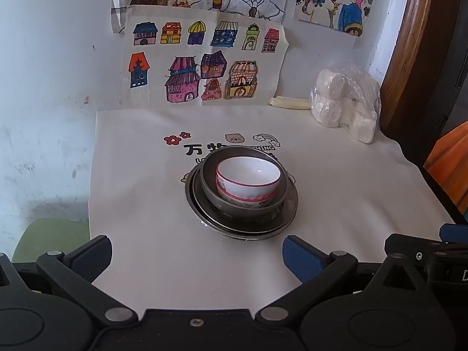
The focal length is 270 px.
Is the grey metal bowl at <264, 213> narrow enough to go between the gripper's fingers at their full opening of 2 inches?
[A] Yes
[B] No
[B]
Measured from the camera's view, what's the offset of the green stool at <45, 234> from the grey metal bowl at <264, 213> in left/right, up/down and forward/back?
[A] 19.2 inches to the left, 4.2 inches down, 10.5 inches forward
[B] 19.2 inches to the left, 4.2 inches up, 10.5 inches forward
[C] 19.2 inches to the right, 4.2 inches down, 10.5 inches forward
[D] 19.2 inches to the right, 4.2 inches up, 10.5 inches forward
[A]
What camera-frame translation would place the cream cloth at <360, 194> exactly where the green stool at <45, 234> is (left/right, up/down, forward/back)?
[A] 28.3 inches to the left, 4.7 inches up, 6.3 inches forward
[B] 28.3 inches to the right, 4.7 inches down, 6.3 inches forward
[C] 28.3 inches to the right, 4.7 inches up, 6.3 inches forward
[D] 28.3 inches to the left, 4.7 inches down, 6.3 inches forward
[D]
